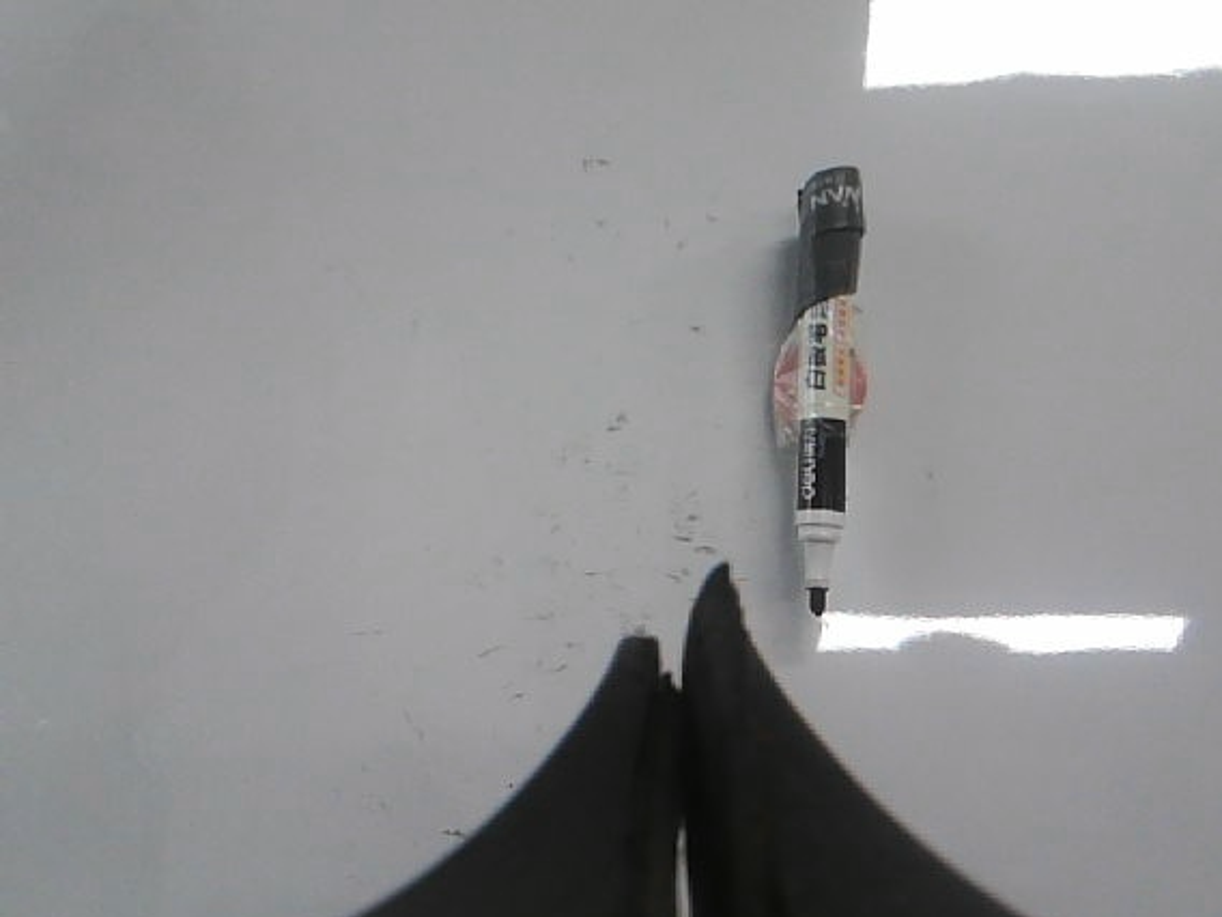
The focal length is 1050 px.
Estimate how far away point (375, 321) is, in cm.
36.7
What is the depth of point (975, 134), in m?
0.367
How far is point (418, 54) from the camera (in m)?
0.390
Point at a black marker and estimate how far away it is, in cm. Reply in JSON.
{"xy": [829, 199], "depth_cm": 33.3}
